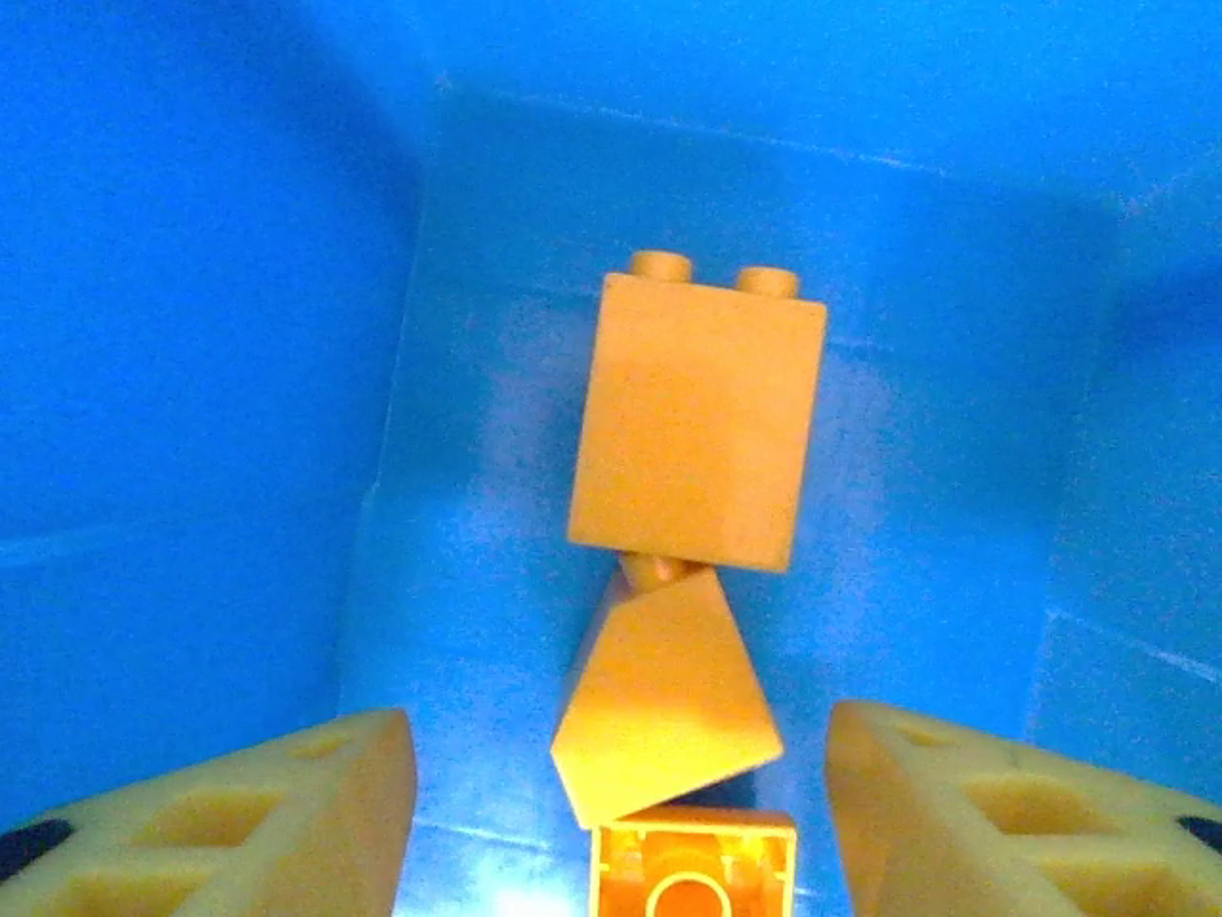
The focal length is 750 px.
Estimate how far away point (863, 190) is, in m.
0.132
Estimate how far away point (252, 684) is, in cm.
10.9
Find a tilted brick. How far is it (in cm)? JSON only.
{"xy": [665, 707], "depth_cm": 10.4}
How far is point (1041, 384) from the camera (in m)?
0.133
